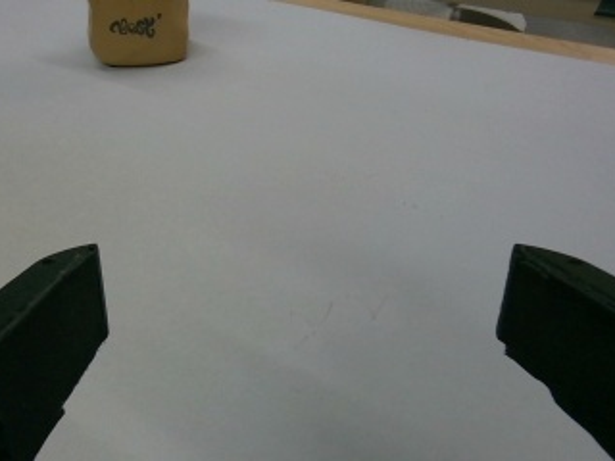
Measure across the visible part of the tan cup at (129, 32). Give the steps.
True size ≈ 7.3 cm
Edges: (89, 32), (187, 32)
Apparent size = 187 - 89 = 98 px
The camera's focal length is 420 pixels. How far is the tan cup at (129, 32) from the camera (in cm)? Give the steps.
Distance from the camera = focal length * true size / apparent size = 420 * 7.3 / 98 = 31.3 cm
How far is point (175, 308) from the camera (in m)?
0.178
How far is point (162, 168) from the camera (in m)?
0.244
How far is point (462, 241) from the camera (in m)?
0.202
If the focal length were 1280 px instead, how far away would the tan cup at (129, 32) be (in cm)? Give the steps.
Distance from the camera = focal length * true size / apparent size = 1280 * 7.3 / 98 = 95.3 cm
